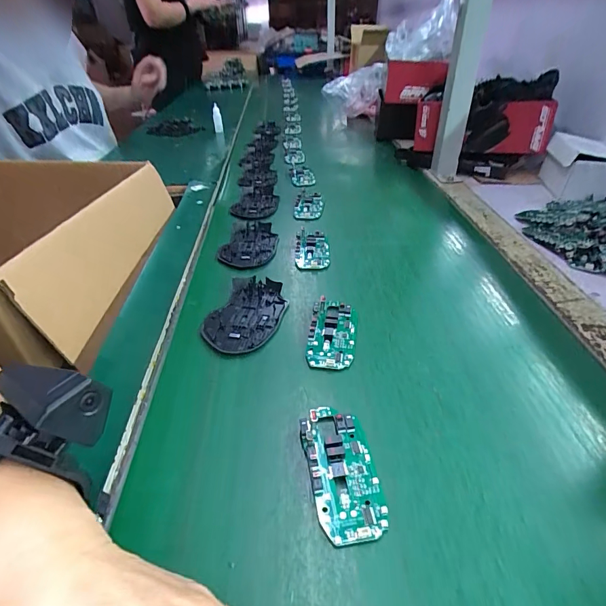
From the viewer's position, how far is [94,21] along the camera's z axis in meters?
1.38

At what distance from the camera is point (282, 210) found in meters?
0.59

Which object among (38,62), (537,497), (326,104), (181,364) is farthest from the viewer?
(326,104)

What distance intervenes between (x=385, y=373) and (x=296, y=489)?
5.18 inches

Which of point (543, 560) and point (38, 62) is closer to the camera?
point (543, 560)

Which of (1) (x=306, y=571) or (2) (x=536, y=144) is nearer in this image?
(1) (x=306, y=571)

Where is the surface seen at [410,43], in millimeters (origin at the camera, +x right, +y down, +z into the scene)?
(197, -473, 708)

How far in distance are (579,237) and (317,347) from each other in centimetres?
37.7

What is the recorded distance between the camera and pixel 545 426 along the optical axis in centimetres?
30.0

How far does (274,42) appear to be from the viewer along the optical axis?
81.6cm

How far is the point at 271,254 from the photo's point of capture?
500 millimetres

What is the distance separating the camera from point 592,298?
1.383 ft

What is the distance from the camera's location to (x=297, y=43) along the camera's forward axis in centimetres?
79.6

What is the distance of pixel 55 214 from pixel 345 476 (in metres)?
0.54

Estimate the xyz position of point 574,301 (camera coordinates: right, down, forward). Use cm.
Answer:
(29.0, -0.1, 41.5)

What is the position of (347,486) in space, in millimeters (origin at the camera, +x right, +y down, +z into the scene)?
(30, 124, 264)

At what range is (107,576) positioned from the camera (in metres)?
0.16

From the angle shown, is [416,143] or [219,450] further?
[416,143]

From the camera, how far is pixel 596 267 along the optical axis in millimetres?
459

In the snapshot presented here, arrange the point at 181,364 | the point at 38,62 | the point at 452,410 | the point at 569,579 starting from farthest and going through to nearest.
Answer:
the point at 38,62
the point at 181,364
the point at 452,410
the point at 569,579

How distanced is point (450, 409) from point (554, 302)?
0.20 metres

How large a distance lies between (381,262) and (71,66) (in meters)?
0.64

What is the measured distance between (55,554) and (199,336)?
0.23 m
